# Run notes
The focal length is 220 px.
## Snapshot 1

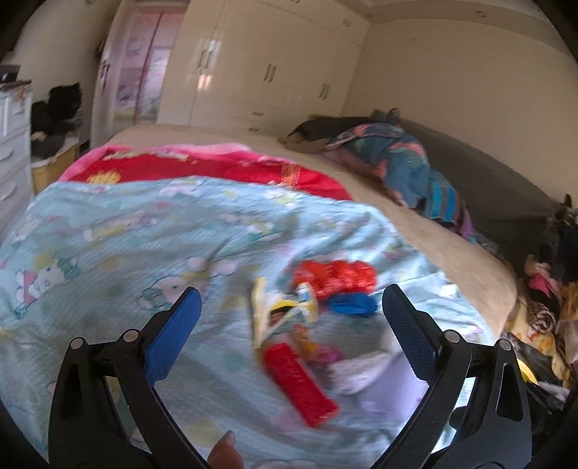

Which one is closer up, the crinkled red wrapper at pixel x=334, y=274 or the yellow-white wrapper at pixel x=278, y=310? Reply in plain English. Looks like the yellow-white wrapper.
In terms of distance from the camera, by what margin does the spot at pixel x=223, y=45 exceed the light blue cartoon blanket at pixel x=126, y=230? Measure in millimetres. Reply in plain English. The spot at pixel x=223, y=45 sits 1483 millimeters further back.
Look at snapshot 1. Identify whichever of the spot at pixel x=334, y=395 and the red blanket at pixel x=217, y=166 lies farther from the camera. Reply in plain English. The red blanket at pixel x=217, y=166, by depth.
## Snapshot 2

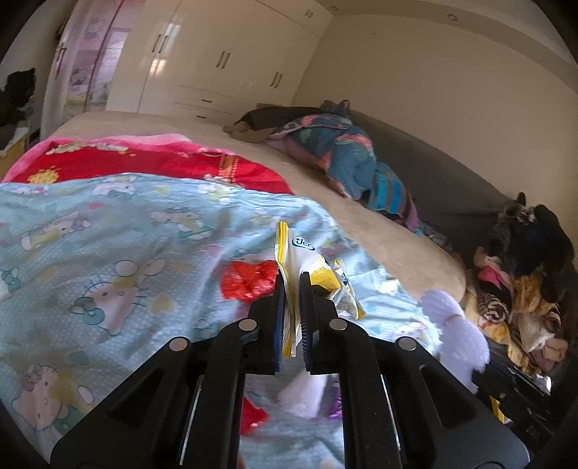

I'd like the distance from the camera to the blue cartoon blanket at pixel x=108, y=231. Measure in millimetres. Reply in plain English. 259 millimeters, roughly.
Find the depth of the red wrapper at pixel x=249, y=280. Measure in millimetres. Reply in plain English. About 301 millimeters from the camera.
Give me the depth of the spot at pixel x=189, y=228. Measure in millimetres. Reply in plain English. 356 millimeters, roughly.
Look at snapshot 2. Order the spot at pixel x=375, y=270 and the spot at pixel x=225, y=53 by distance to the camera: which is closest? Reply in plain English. It looks like the spot at pixel x=375, y=270 is nearer.
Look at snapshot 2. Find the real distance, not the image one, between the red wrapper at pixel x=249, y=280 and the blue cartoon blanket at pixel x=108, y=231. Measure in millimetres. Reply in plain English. It's about 236 millimeters.
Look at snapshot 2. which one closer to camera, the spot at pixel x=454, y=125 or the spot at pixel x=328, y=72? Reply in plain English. Closer: the spot at pixel x=454, y=125
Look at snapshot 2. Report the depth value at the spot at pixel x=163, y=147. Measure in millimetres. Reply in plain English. I'd say 634 millimeters.
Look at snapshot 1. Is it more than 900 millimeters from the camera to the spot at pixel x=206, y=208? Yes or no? no
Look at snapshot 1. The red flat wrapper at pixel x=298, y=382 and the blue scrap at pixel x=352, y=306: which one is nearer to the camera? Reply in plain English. The red flat wrapper is in front.
